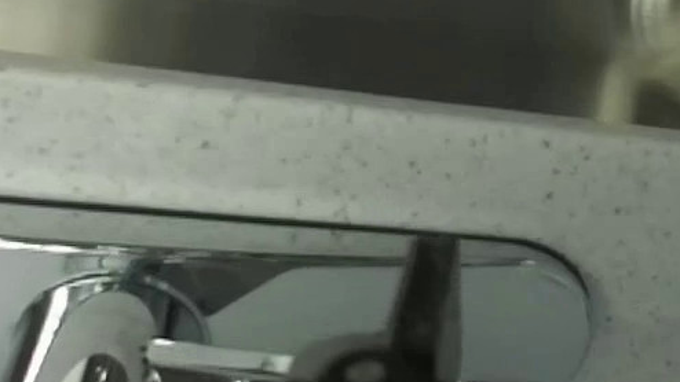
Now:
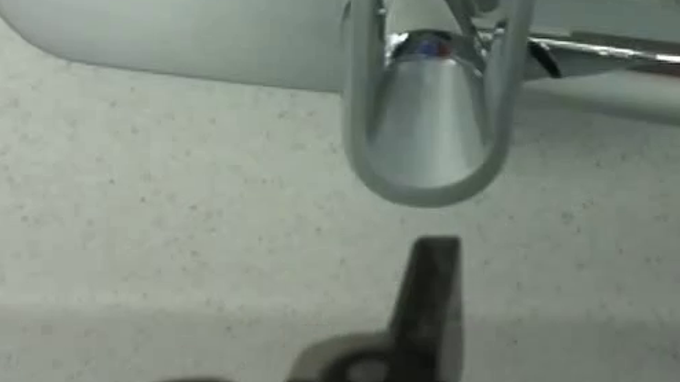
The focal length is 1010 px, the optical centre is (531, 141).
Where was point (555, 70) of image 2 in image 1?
out of view
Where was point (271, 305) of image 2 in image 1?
out of view
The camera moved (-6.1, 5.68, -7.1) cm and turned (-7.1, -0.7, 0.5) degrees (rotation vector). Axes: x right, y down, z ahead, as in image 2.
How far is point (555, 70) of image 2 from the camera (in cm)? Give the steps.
Same point in image 1: out of view, so can't triangulate
Depth ≈ 29.8 cm
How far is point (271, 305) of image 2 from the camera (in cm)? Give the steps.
Same point in image 1: out of view, so can't triangulate
Depth ≈ 40.2 cm
